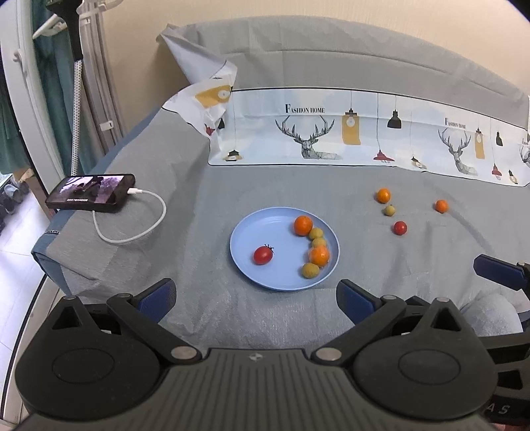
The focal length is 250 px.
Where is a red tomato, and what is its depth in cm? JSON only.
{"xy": [264, 253], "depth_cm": 41.4}
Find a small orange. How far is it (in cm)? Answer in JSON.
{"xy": [302, 223], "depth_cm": 46.1}
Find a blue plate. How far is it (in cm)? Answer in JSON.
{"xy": [269, 226], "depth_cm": 48.5}
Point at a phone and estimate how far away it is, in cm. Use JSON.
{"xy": [102, 193], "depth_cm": 30.3}
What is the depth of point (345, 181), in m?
0.609
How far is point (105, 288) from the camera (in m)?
0.238
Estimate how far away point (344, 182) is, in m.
0.609
